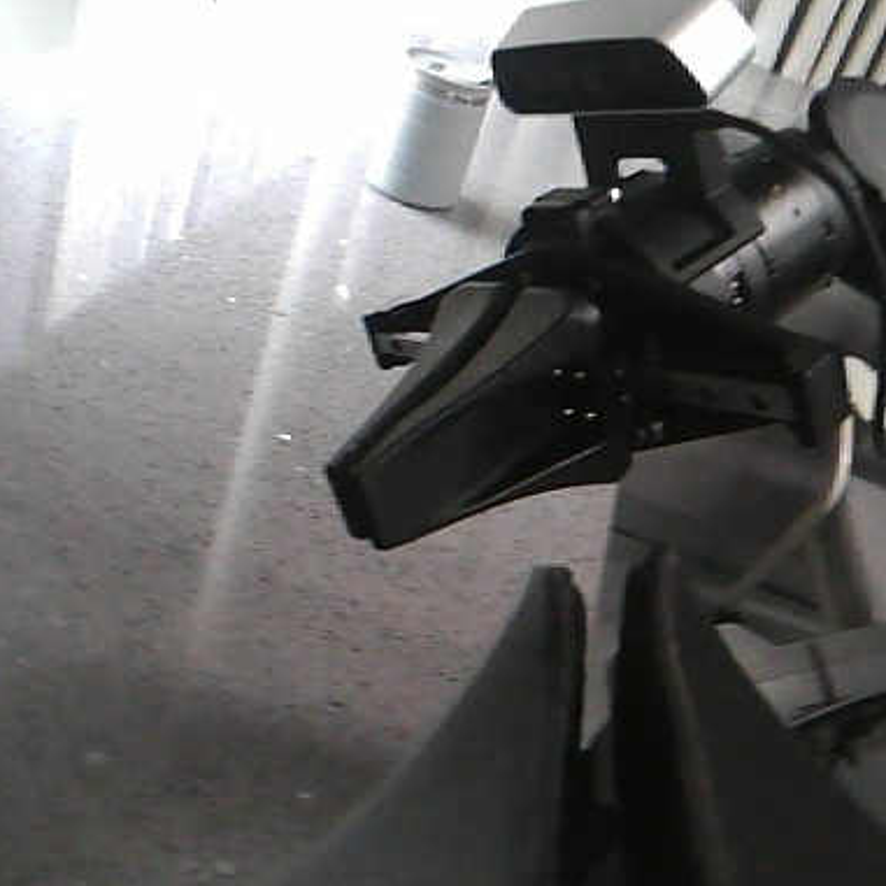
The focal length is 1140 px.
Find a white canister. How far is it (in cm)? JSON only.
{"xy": [429, 126], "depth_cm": 102.2}
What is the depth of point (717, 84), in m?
0.358
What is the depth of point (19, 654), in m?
0.486
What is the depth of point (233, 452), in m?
0.655
